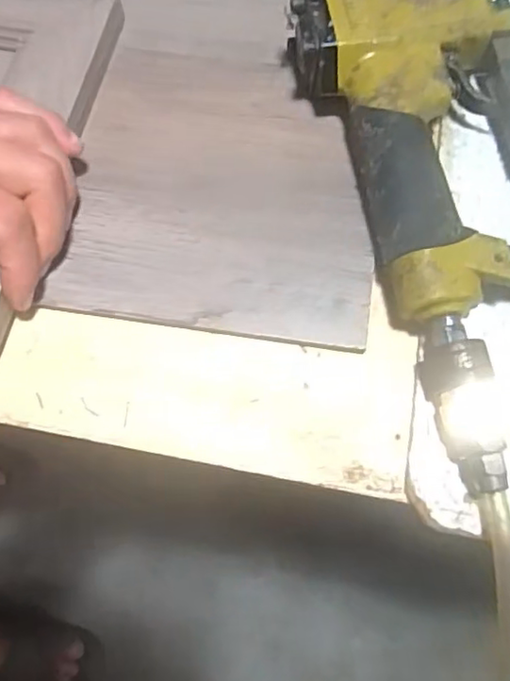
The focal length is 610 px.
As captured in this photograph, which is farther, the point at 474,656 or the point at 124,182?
the point at 474,656

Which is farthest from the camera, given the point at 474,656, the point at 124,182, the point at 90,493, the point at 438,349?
the point at 90,493

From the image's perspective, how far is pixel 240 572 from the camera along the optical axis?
3.454ft

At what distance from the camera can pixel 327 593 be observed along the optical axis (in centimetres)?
103.3

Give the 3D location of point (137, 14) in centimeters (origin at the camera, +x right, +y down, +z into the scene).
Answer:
(-6.9, -19.0, 34.3)

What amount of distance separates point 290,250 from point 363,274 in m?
0.037

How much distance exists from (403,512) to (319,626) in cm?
22.6

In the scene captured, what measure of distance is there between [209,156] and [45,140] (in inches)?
3.26

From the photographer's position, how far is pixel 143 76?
33.1cm

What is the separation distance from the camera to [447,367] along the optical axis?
0.251m

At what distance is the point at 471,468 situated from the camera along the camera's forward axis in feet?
0.809

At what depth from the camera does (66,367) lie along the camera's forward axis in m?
0.283

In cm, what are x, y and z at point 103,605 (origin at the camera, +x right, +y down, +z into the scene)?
(-24.4, 42.1, 102.6)

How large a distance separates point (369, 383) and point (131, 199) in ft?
0.486

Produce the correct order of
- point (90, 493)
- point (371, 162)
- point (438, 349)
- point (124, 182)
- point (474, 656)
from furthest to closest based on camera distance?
point (90, 493)
point (474, 656)
point (124, 182)
point (371, 162)
point (438, 349)

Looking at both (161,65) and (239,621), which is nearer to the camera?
(161,65)

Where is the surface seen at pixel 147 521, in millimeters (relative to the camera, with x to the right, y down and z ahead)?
(-184, 307, 1084)

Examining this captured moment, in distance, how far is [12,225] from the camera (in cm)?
25.4

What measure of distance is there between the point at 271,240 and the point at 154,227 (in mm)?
59

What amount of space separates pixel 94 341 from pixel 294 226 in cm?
11.0

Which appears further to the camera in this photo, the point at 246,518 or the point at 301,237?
the point at 246,518

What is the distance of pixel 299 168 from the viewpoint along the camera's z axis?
30.9 centimetres

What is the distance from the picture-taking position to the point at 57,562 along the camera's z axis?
1.046 meters
